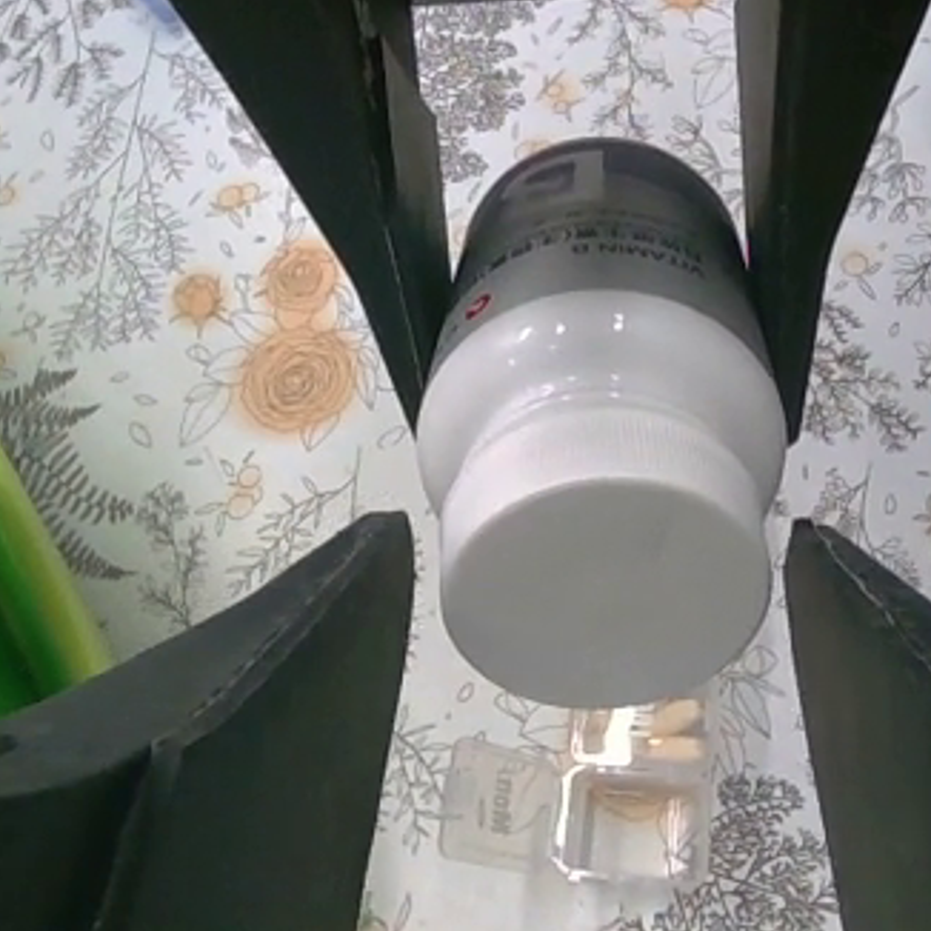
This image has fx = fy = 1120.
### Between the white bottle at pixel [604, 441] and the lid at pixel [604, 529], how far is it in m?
approx. 0.010m

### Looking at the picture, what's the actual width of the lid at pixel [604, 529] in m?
approx. 0.037m

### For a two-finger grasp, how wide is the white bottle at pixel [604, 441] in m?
approx. 0.048m

